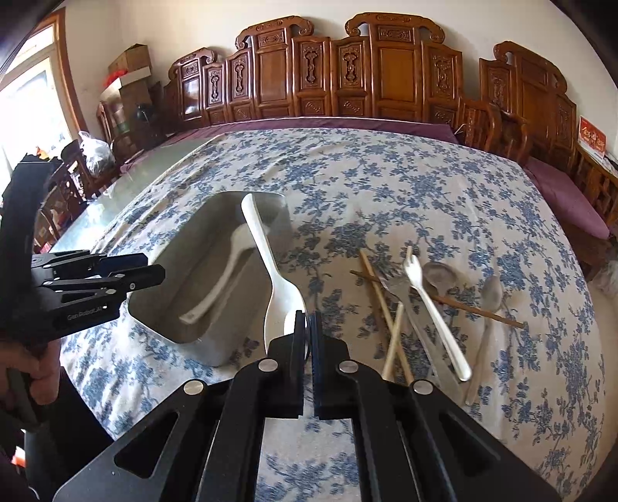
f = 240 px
Would you say the metal tray at x=215, y=347 lies more than 36 centimetres from where the camera is? Answer yes or no. -> No
Would you say the tabletop at x=385, y=186 lies more than 60 centimetres from where the camera is? Answer yes or no. -> No
Would you say the surface at x=414, y=312 lies more than 10 centimetres from where the camera is? Answer yes or no. -> Yes
